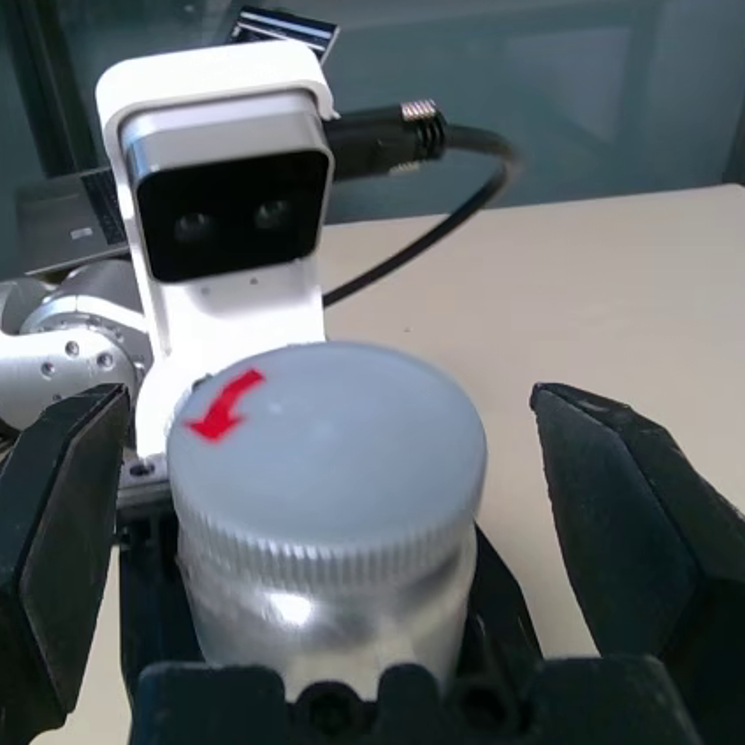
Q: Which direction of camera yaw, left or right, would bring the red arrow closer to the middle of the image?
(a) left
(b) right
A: a
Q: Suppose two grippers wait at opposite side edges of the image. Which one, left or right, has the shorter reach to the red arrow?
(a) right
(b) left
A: b
